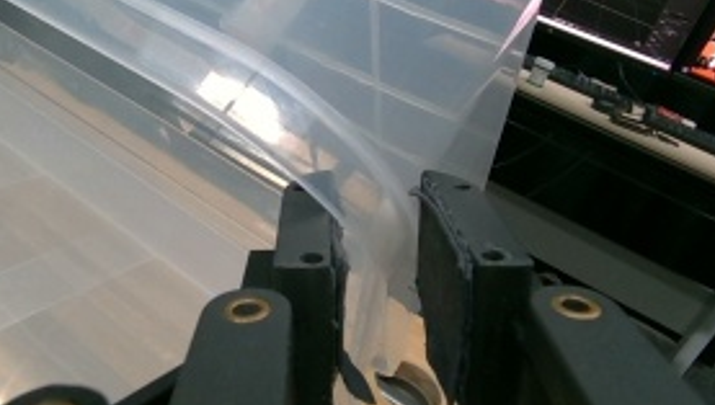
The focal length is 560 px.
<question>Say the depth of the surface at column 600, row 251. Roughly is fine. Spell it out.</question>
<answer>one hundred fifty-nine centimetres</answer>
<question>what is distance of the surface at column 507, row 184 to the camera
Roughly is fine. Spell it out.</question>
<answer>one hundred eighty-nine centimetres</answer>
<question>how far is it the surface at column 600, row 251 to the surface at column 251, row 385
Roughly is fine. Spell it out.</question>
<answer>one hundred sixty-eight centimetres</answer>
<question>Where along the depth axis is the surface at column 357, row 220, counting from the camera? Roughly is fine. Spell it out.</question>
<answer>eleven centimetres</answer>
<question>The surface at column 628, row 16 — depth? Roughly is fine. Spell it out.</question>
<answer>one hundred forty-three centimetres</answer>
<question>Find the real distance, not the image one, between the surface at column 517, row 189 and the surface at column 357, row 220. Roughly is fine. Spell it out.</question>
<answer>one hundred eighty-five centimetres</answer>
